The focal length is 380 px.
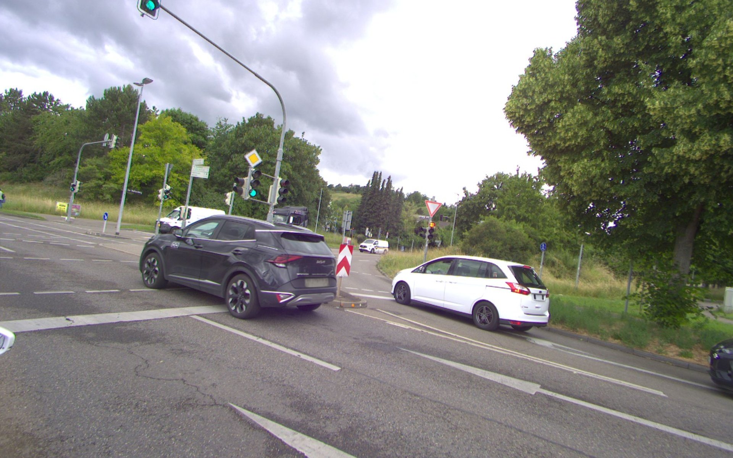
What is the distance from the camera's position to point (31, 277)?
23.2 feet

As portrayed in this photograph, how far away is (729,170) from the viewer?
7.15m

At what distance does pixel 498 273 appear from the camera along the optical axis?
889 centimetres

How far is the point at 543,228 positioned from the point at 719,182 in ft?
87.9

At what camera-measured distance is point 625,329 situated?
9.38 m

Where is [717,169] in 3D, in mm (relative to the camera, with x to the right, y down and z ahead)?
(6840, -1317, 7384)

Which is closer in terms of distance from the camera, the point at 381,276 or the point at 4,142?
the point at 381,276

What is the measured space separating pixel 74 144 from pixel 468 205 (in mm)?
47823

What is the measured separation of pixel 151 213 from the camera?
4433cm

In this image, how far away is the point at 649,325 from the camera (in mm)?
10850

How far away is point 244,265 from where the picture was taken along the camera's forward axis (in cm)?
605

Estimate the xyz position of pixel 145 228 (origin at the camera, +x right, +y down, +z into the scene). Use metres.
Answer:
(-19.40, -0.93, 32.86)

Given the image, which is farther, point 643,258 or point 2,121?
point 2,121

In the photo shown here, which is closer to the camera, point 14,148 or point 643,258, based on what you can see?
point 643,258

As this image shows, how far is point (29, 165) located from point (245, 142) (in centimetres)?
3070

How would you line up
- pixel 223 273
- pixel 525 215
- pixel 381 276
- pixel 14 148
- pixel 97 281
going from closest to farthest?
1. pixel 223 273
2. pixel 97 281
3. pixel 381 276
4. pixel 525 215
5. pixel 14 148

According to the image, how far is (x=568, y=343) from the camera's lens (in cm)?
896

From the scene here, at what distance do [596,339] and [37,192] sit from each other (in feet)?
201

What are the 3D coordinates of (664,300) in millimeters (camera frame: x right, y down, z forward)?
(7883, 1577, 10038)

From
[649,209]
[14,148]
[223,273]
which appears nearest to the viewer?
[223,273]

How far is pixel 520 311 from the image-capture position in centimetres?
824

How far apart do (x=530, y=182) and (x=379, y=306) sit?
97.2ft

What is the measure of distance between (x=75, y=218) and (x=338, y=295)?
36.4m
